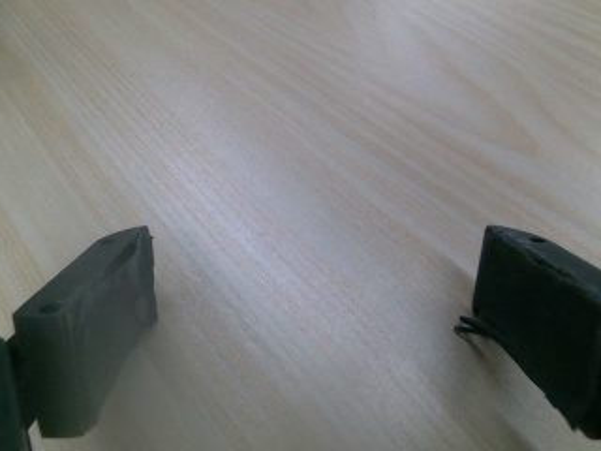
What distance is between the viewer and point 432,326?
0.10m

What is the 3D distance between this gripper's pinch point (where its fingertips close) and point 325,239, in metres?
0.005

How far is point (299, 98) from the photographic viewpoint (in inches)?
5.44

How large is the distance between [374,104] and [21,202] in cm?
11.4

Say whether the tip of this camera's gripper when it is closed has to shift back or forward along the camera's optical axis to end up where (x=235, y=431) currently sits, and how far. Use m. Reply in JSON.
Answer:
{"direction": "back", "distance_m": 0.023}

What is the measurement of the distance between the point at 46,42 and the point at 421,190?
0.15 meters

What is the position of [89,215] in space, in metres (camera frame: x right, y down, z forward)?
(-0.061, -0.003, 0.114)

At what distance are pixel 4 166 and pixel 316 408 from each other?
0.12m

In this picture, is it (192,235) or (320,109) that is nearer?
(192,235)

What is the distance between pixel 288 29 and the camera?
15.5 centimetres

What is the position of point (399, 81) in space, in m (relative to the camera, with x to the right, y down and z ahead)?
(0.034, -0.050, 0.143)

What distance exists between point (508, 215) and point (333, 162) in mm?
52

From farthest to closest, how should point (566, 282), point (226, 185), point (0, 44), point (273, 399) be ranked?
1. point (0, 44)
2. point (226, 185)
3. point (273, 399)
4. point (566, 282)

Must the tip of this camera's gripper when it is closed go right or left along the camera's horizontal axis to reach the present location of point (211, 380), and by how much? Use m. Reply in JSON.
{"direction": "left", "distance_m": 0.023}

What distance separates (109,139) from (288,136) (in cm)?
5.7

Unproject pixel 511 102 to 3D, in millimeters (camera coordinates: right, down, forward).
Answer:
(71, -41, 140)

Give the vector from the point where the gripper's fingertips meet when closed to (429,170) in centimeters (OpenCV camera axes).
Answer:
(3.6, -2.3, 1.3)

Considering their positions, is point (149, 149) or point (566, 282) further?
point (149, 149)

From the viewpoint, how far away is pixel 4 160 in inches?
4.79

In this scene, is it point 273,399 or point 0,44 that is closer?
point 273,399

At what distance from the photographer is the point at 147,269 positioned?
8.8 cm

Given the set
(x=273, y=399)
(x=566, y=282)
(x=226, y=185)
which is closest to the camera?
(x=566, y=282)

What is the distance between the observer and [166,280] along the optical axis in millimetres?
106

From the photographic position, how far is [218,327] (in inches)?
3.95

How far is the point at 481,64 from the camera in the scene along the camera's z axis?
0.15 metres

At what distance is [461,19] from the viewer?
160mm

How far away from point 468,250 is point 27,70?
15.9 cm
